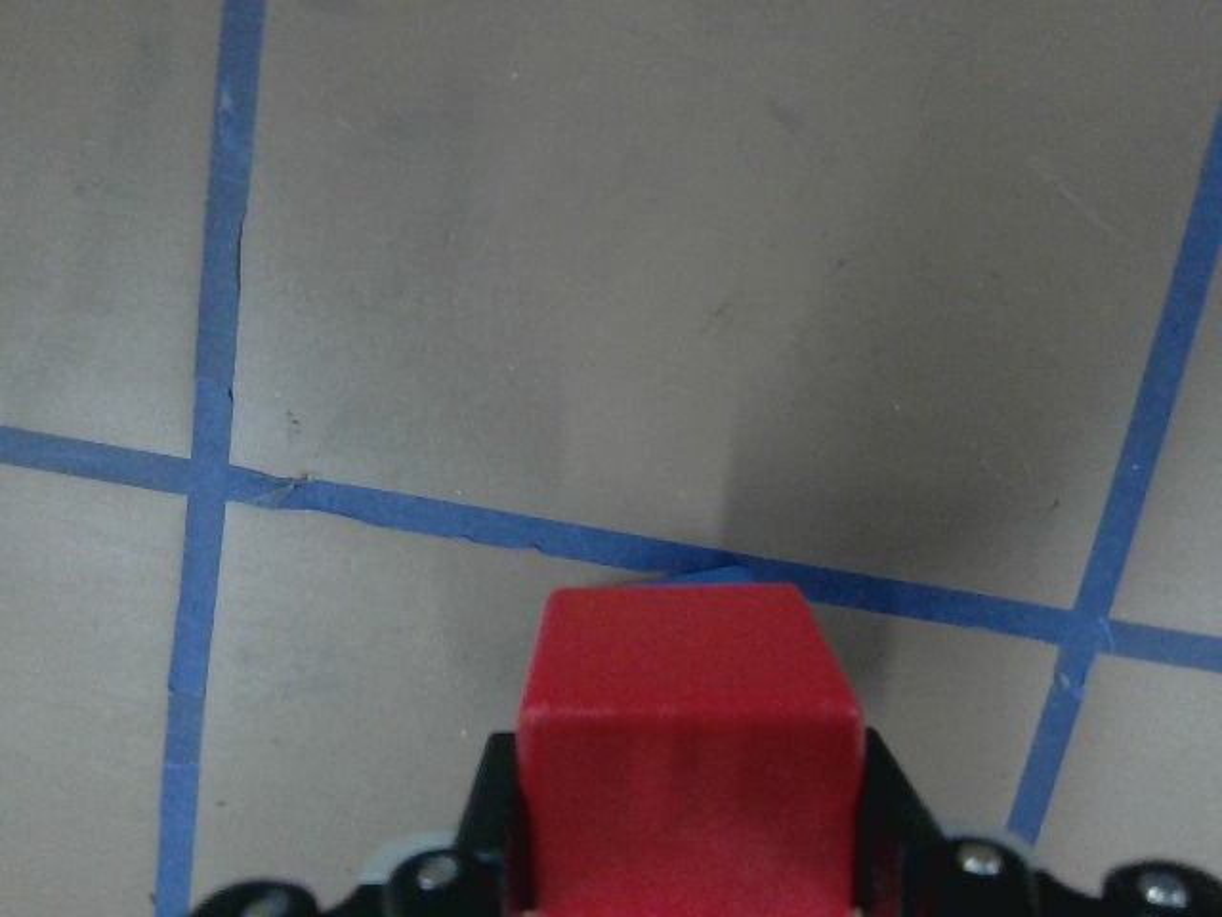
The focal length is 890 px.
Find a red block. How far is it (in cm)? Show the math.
Location: (694, 734)
Edges: (518, 751), (862, 751)
Size in pixels = 862 - 518 = 344 px
Real size ≈ 5.1 cm
Depth = focal length · real size / size in pixels = 890 · 5.1 / 344 = 13.2 cm
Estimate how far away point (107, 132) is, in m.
0.21
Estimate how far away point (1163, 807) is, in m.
0.25
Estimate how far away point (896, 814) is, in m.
0.12
